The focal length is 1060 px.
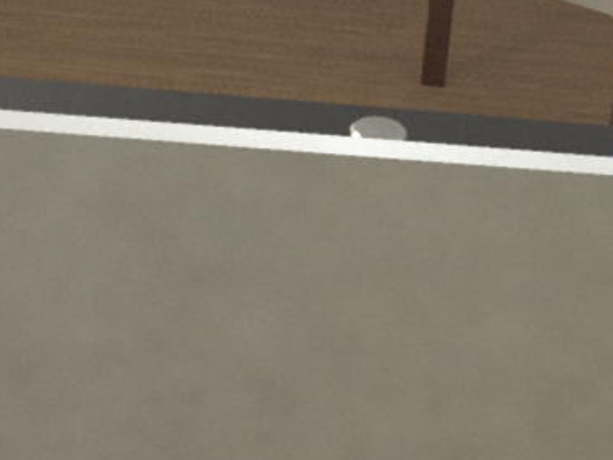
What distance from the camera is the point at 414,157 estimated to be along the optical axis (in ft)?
1.88

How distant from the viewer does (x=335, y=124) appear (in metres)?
1.62

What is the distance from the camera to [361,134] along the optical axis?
136.9 cm

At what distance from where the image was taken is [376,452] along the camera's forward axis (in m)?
0.69

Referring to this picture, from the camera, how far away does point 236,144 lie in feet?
1.89
